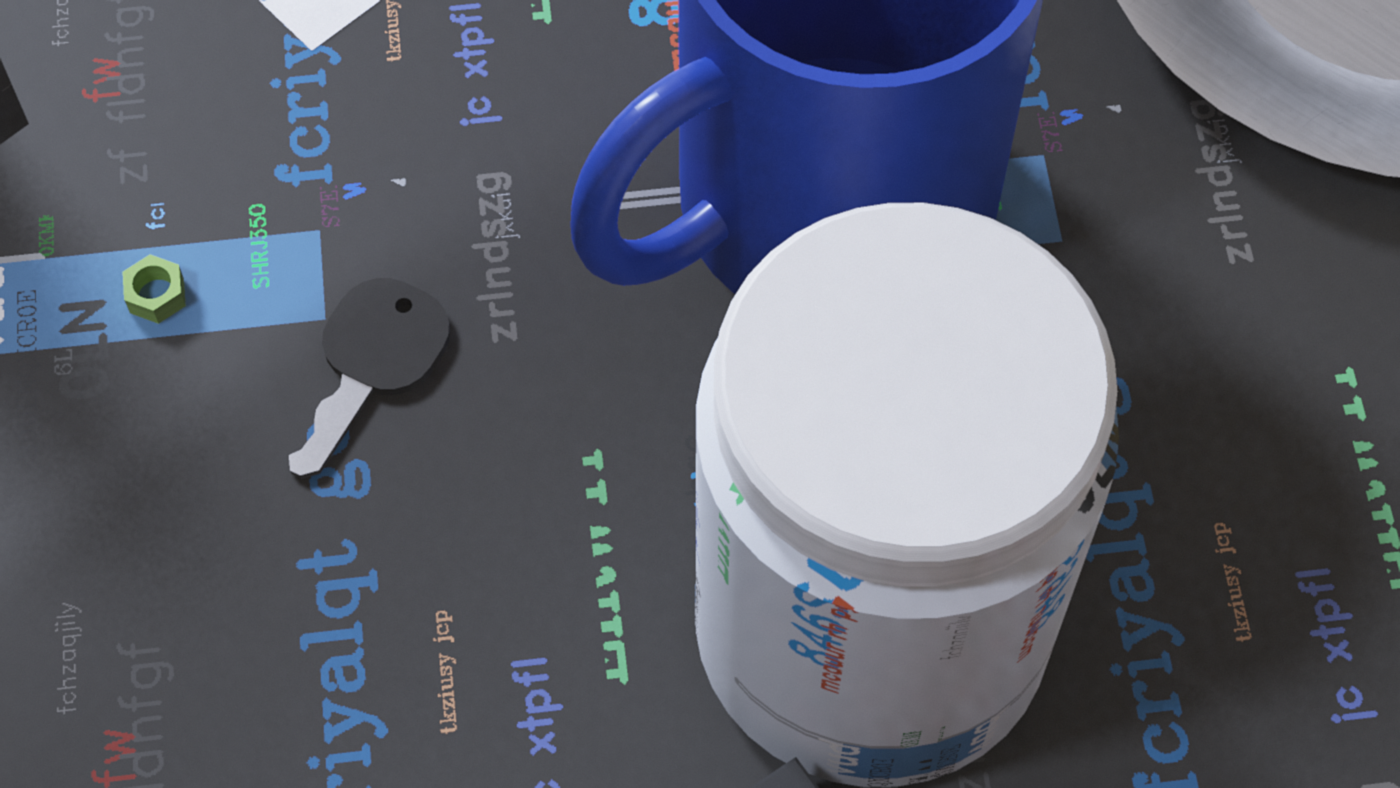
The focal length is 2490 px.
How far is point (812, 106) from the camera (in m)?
0.491
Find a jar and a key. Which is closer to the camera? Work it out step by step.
Jar: at (896, 488), depth ~ 42.1 cm
Key: at (372, 358), depth ~ 56.4 cm
Depths: 42.1 < 56.4
Closer: jar
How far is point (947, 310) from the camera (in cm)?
43.6
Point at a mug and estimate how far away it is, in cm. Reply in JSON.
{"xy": [809, 125], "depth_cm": 49.8}
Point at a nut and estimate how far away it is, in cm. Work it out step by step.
Pixel: (149, 274)
Endpoints: (151, 255), (156, 322)
Apparent span = sqrt((156 - 151)**2 + (322 - 255)**2) = 67 px
Physical span ~ 1.6 cm
Distance = focal length * physical span / apparent span = 2490 * 1.6 / 67 = 59.5 cm
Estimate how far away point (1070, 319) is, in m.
0.435
